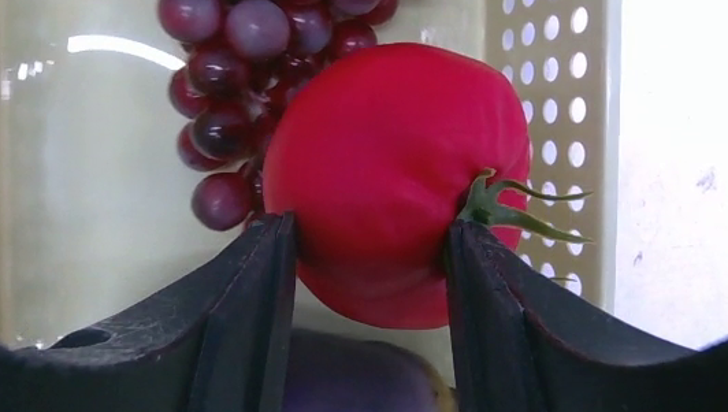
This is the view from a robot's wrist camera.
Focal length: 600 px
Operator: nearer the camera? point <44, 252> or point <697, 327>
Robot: Point <44, 252>.
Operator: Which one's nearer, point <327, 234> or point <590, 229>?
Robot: Point <327, 234>.
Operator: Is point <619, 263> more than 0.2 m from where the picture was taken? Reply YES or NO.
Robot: YES.
